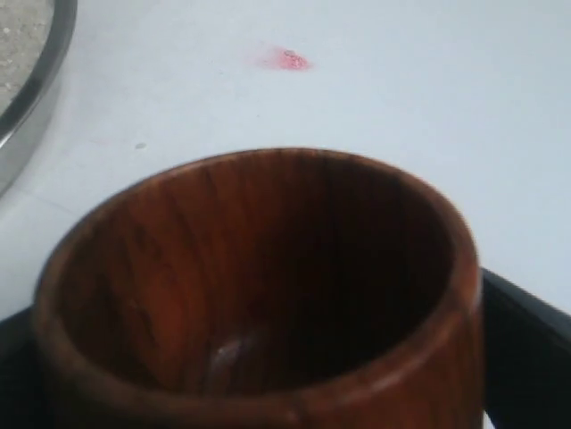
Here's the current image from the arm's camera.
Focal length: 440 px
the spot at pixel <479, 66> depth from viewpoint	207 millimetres
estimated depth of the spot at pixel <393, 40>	217 millimetres
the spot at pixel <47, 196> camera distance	172 millimetres
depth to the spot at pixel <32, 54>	174 millimetres
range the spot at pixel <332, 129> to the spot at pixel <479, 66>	80 millimetres
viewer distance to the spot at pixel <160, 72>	207 millimetres
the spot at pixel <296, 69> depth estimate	208 millimetres
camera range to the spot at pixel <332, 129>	189 millimetres
